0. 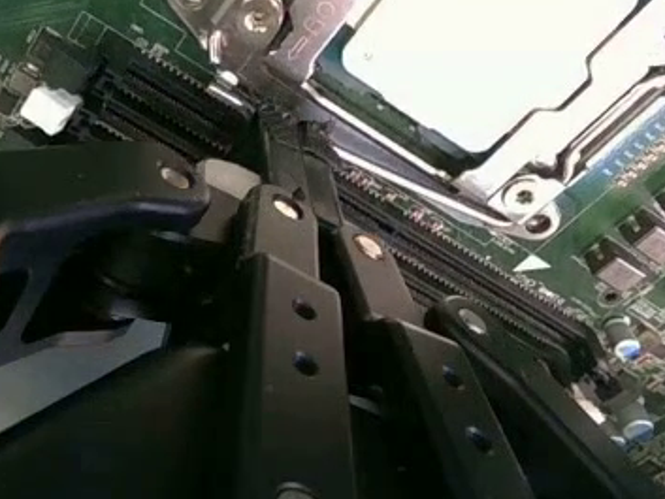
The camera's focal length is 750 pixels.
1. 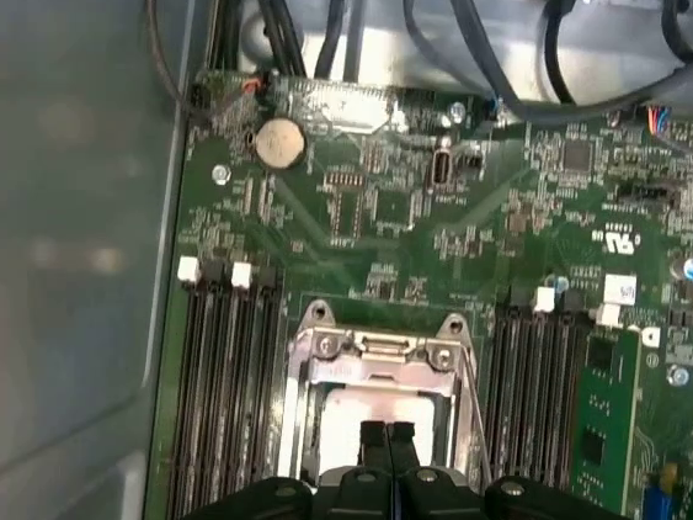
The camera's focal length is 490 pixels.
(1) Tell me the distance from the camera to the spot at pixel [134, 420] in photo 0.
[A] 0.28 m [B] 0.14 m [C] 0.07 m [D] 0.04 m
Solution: C
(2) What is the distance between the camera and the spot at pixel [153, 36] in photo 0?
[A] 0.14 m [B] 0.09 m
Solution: A
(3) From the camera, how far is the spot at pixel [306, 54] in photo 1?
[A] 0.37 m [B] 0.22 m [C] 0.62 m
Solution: B
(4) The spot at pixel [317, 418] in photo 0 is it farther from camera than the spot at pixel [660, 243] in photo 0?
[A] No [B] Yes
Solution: A
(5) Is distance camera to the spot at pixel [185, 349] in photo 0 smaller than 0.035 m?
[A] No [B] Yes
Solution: A
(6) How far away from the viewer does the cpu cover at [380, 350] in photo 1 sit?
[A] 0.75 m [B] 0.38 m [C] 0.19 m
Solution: C
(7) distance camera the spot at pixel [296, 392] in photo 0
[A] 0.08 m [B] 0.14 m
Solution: A
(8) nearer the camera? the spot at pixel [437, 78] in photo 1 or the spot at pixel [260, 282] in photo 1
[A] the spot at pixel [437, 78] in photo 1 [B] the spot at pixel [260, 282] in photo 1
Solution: B
